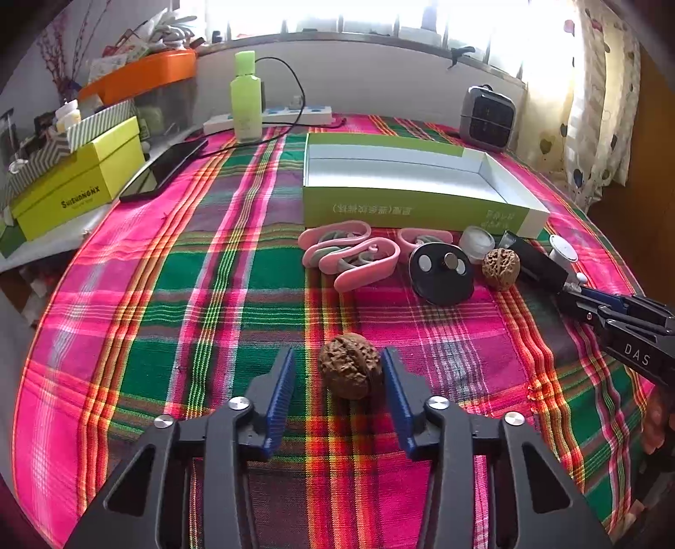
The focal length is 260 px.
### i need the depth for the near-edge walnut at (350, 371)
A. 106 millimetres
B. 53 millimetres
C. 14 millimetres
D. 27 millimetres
A

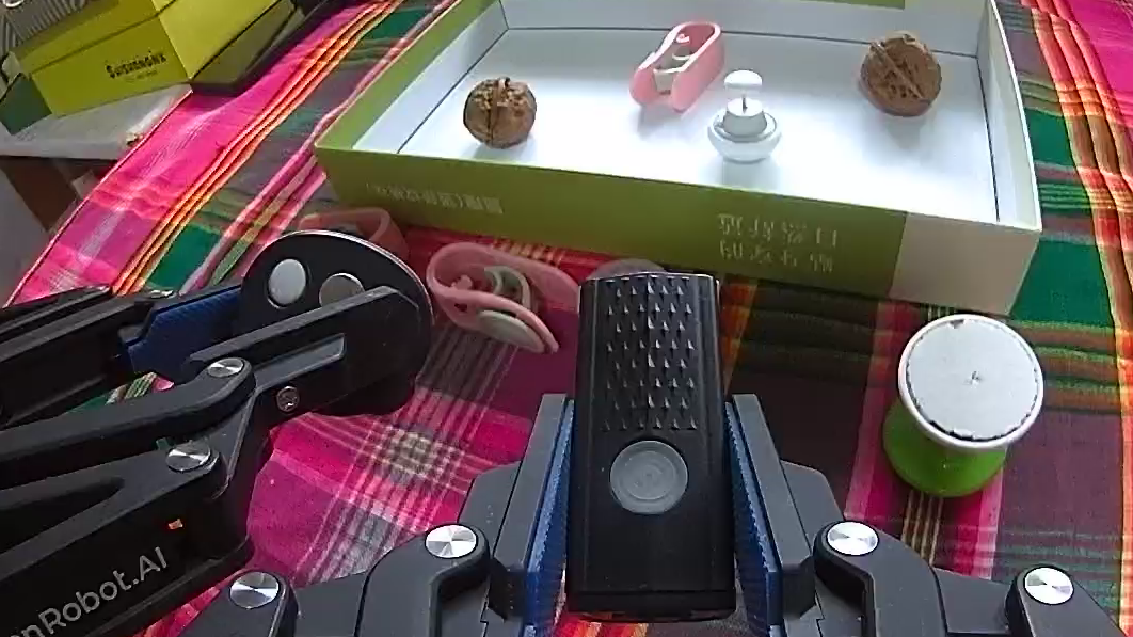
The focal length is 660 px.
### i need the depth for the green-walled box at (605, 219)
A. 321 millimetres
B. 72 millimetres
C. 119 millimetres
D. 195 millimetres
D

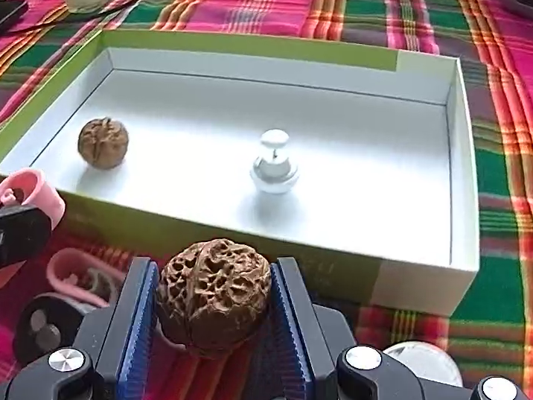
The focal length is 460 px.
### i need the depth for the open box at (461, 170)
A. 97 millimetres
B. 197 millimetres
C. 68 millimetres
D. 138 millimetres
B

